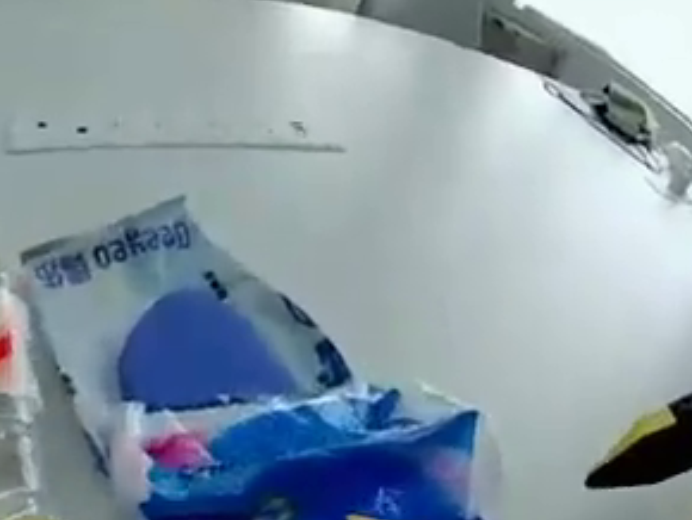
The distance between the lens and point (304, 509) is 15.6 cm.
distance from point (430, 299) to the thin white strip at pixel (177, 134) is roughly 23.2 cm
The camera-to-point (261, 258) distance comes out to 30.2 cm.
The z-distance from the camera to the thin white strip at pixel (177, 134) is 38.1 cm.
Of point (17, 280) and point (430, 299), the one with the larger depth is point (430, 299).
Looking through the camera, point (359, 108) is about 55.5 cm away.
